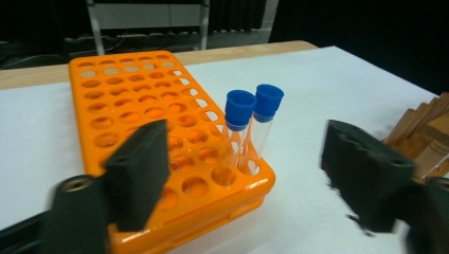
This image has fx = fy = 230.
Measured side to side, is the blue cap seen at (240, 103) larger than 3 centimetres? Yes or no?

No.

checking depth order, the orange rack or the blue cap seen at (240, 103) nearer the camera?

Should be the blue cap.

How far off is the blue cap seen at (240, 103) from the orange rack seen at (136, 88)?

Around 15.7 centimetres, point to point.

